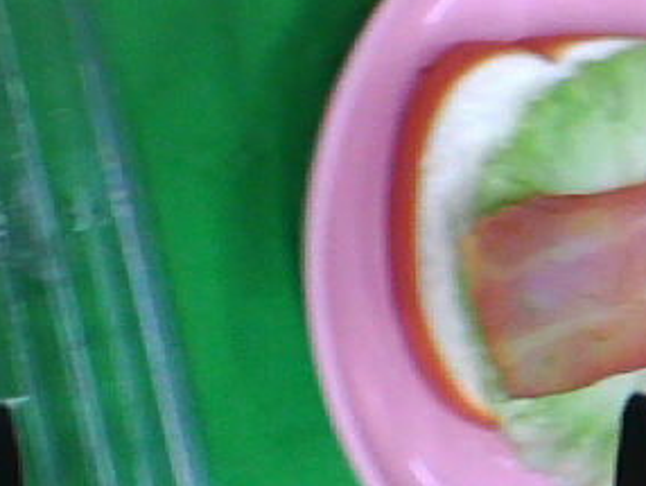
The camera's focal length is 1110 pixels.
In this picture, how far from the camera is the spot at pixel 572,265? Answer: About 25.1 cm
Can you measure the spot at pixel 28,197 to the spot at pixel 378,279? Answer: About 8.4 cm
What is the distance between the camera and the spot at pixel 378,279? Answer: About 26.9 cm
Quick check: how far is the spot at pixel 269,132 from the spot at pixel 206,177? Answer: About 1.9 cm
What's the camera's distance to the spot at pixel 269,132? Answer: About 26.8 cm
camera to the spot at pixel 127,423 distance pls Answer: About 26.3 cm
